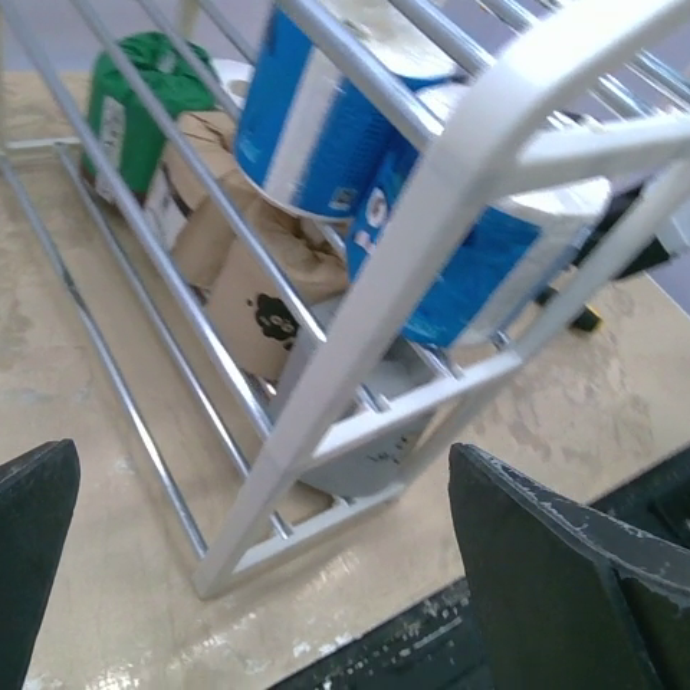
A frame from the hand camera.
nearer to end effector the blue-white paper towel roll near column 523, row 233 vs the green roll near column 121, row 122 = the blue-white paper towel roll
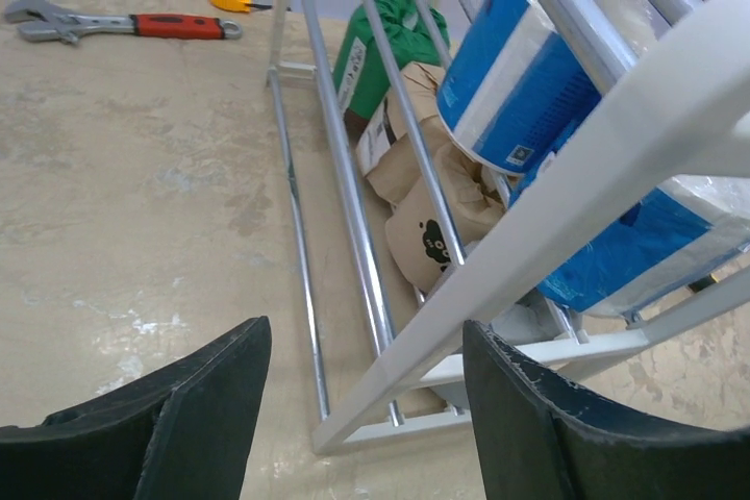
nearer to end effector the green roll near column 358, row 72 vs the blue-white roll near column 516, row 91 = the blue-white roll
